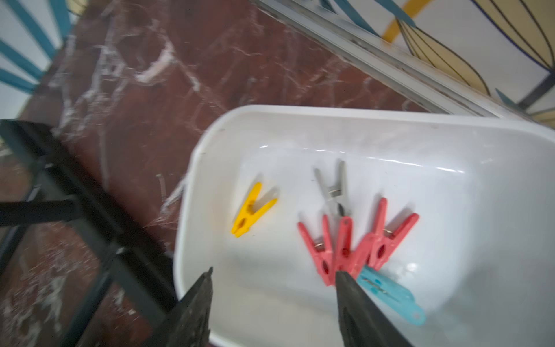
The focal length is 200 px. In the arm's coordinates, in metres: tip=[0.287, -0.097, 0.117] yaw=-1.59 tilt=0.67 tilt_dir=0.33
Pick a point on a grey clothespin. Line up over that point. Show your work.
Grey clothespin: at (333, 189)
Spot straight below the gripper: (300, 243)
Gap right in the picture ≈ 0.032 m
Gap up in the picture ≈ 0.047 m
Picture right, in the arm's axes = (cos(yaw), sin(yaw)) = (cos(-1.59), sin(-1.59)) = (-0.019, -1.000)
Picture up, in the arm's axes = (-sin(yaw), cos(yaw)) = (1.000, -0.019)
Move = gap right * picture right + gap up * picture up = 0.032 * (-0.019, -1.000) + 0.047 * (1.000, -0.019) = (0.046, -0.033) m
New position = tip + move = (0.287, -0.097) + (0.046, -0.033) = (0.333, -0.130) m
Distance to move = sqrt(0.046^2 + (-0.033)^2) = 0.057 m
Lined up before the move (within 0.02 m)? 0.057 >= 0.02, so no
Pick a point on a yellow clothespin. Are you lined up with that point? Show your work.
Yellow clothespin: at (252, 214)
Spot straight below the gripper: (300, 243)
Gap right in the picture ≈ -0.046 m
Gap up in the picture ≈ 0.024 m
Picture right, in the arm's axes = (cos(yaw), sin(yaw)) = (cos(-1.59), sin(-1.59)) = (-0.019, -1.000)
Picture up, in the arm's axes = (-sin(yaw), cos(yaw)) = (1.000, -0.019)
Move = gap right * picture right + gap up * picture up = -0.046 * (-0.019, -1.000) + 0.024 * (1.000, -0.019) = (0.025, 0.046) m
New position = tip + move = (0.287, -0.097) + (0.025, 0.046) = (0.312, -0.051) m
Distance to move = sqrt(0.025^2 + 0.046^2) = 0.052 m
Lined up (within 0.02 m)? 0.052 >= 0.02, so no
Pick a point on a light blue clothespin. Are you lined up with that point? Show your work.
Light blue clothespin: at (390, 293)
Spot straight below the gripper: (300, 243)
Gap right in the picture ≈ 0.073 m
Gap up in the picture ≈ -0.031 m
Picture right, in the arm's axes = (cos(yaw), sin(yaw)) = (cos(-1.59), sin(-1.59)) = (-0.019, -1.000)
Picture up, in the arm's axes = (-sin(yaw), cos(yaw)) = (1.000, -0.019)
Move = gap right * picture right + gap up * picture up = 0.073 * (-0.019, -1.000) + (-0.031) * (1.000, -0.019) = (-0.032, -0.072) m
New position = tip + move = (0.287, -0.097) + (-0.032, -0.072) = (0.255, -0.169) m
Distance to move = sqrt((-0.032)^2 + (-0.072)^2) = 0.079 m
Lined up (within 0.02 m)? 0.079 >= 0.02, so no
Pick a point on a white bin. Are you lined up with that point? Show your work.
White bin: at (270, 109)
Spot straight below the gripper: (300, 243)
Gap right in the picture ≈ -0.012 m
Gap up in the picture ≈ 0.098 m
Picture right, in the arm's axes = (cos(yaw), sin(yaw)) = (cos(-1.59), sin(-1.59)) = (-0.019, -1.000)
Picture up, in the arm's axes = (-sin(yaw), cos(yaw)) = (1.000, -0.019)
Move = gap right * picture right + gap up * picture up = -0.012 * (-0.019, -1.000) + 0.098 * (1.000, -0.019) = (0.098, 0.010) m
New position = tip + move = (0.287, -0.097) + (0.098, 0.010) = (0.385, -0.087) m
Distance to move = sqrt(0.098^2 + 0.010^2) = 0.099 m
Lined up (within 0.02 m)? 0.099 >= 0.02, so no
